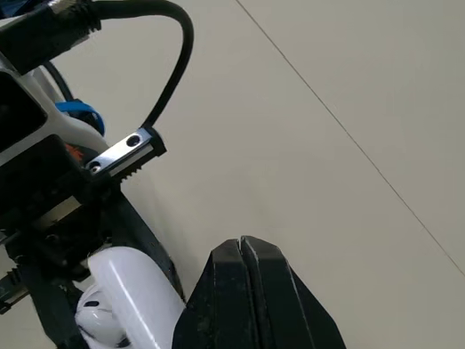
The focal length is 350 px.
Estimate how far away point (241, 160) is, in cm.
31.3
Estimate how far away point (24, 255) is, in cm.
14.0
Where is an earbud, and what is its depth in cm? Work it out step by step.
Pixel: (96, 320)
Opposite edges: (85, 299), (111, 347)
Size in the image = sqrt((111 - 85)^2 + (347 - 299)^2) = 55 px
Real size ≈ 1.5 cm
Depth = focal length * real size / size in the image = 350 * 1.5 / 55 = 9.5 cm
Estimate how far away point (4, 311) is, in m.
0.15
